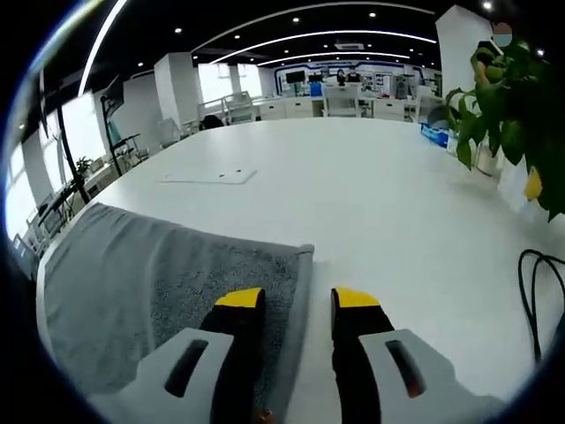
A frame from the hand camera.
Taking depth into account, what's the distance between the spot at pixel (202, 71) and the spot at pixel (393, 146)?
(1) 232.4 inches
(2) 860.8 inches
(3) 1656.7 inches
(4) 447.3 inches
1
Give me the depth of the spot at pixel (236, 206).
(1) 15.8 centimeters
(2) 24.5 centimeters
2
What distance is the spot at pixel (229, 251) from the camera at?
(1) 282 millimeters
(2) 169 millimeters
2
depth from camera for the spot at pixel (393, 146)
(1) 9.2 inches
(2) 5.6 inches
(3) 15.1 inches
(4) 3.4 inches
3
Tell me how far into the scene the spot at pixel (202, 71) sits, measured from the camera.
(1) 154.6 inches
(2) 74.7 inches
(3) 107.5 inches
1
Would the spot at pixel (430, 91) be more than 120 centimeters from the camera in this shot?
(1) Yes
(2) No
1
